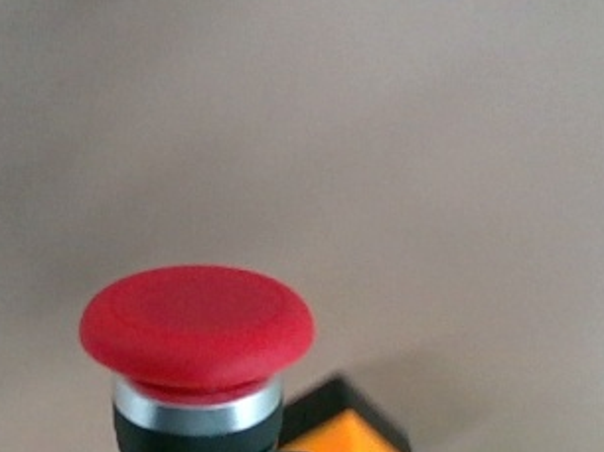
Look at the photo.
Am I right that the red button is wider than 90 millimetres?
Answer: No.
